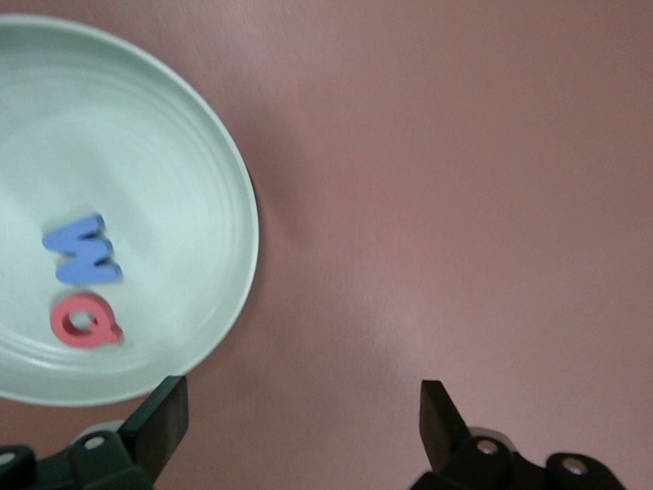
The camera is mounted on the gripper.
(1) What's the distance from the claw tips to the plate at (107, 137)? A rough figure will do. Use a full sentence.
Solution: The Euclidean distance from the gripper fingertips to the plate at (107, 137) is 17 cm.
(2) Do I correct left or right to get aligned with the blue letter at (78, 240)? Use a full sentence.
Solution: Compared with the jaws, the blue letter at (78, 240) is off to the left.
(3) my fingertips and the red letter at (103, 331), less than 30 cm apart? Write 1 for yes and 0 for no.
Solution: 1
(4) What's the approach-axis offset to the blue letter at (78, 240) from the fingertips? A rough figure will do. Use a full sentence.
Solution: The approach-axis offset between the TCP and the blue letter at (78, 240) is 6 cm.
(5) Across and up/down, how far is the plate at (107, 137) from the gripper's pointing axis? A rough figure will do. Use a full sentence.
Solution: Aligning the claw with the plate at (107, 137) in the end effector's frame takes 11 cm to the left and 12 cm up.
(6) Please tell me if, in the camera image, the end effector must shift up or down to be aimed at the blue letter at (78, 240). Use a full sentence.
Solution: To aim directly at the blue letter at (78, 240), the end effector must shift, in its own camera frame, up.
